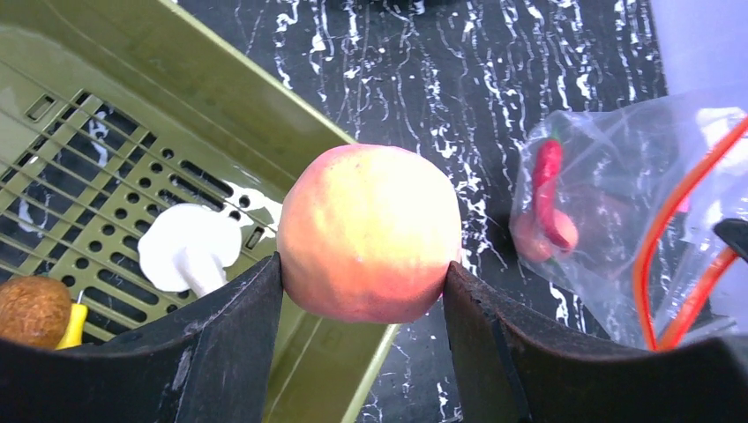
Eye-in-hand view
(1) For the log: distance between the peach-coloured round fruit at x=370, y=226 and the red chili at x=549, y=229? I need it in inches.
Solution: 13.6 in.
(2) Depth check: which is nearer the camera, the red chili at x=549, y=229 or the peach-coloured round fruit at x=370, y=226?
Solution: The peach-coloured round fruit.
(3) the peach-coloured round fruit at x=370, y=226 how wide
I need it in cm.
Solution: 6.4 cm.
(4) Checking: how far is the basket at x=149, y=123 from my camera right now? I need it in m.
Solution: 0.327 m.
